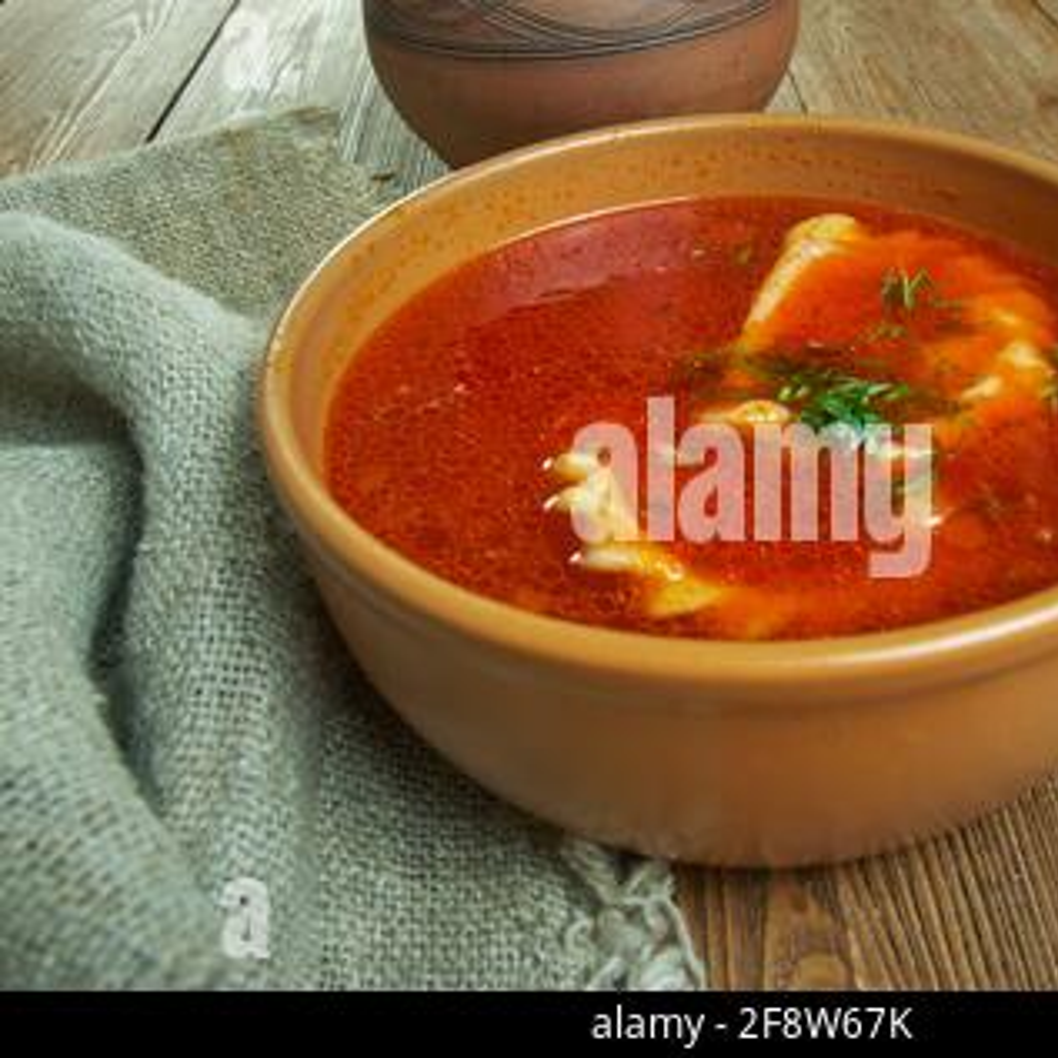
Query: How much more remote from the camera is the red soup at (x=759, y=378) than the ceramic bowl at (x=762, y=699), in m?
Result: 0.105
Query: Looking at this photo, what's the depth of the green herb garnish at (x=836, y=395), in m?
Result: 0.447
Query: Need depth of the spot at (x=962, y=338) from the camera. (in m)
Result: 0.469
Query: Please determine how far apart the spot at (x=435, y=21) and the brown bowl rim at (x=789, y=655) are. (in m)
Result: 0.242
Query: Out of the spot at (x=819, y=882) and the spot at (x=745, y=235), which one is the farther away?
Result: spot at (x=745, y=235)
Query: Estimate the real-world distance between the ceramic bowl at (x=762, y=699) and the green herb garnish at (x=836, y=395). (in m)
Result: 0.108
